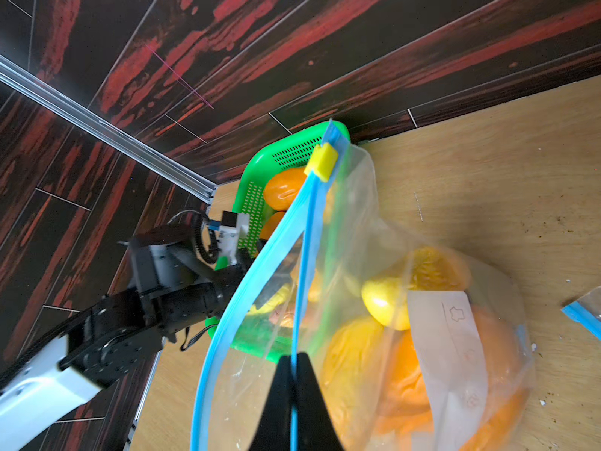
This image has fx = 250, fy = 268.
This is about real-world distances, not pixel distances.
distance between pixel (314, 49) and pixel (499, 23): 0.213m
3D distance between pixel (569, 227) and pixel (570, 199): 0.033m
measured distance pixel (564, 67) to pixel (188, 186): 0.862m
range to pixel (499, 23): 0.293m
